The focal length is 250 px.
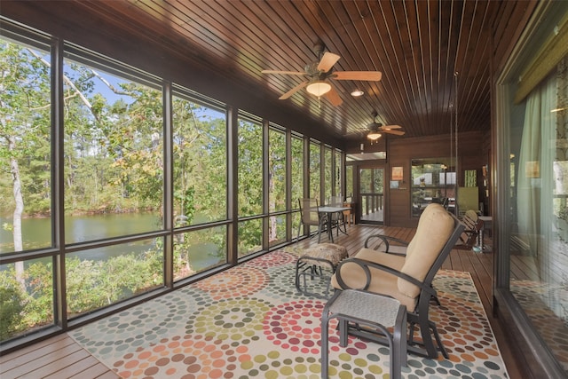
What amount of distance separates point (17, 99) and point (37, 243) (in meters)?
1.22

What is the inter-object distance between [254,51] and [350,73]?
3.95ft

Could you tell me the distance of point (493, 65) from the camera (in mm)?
2465

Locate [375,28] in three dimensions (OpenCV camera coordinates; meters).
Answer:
(0.94, -1.64, 2.56)

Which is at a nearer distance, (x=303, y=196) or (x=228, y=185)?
(x=228, y=185)

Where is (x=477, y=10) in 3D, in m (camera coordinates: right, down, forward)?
(1.77, -1.65, 2.30)

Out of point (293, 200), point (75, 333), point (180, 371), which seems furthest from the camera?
point (293, 200)

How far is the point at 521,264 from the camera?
2213mm

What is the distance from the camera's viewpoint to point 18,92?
6.80 ft

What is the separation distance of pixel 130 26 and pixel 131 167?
1441 millimetres

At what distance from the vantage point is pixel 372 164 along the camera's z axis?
846cm

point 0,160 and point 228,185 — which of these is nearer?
point 0,160

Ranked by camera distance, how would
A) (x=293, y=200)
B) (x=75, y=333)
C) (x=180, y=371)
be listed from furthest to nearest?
(x=293, y=200) > (x=75, y=333) > (x=180, y=371)

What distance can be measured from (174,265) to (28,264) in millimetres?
1408

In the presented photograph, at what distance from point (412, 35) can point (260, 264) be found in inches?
143

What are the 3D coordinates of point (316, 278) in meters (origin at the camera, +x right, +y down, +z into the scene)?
(0.44, 1.22, 3.43)

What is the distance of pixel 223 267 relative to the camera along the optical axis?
3.82m

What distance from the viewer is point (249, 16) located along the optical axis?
7.82 ft

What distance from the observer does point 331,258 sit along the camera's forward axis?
9.59 ft

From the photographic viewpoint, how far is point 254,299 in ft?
9.15

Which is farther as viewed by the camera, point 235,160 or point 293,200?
point 293,200

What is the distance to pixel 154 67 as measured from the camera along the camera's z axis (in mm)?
2920

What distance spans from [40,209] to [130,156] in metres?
0.94
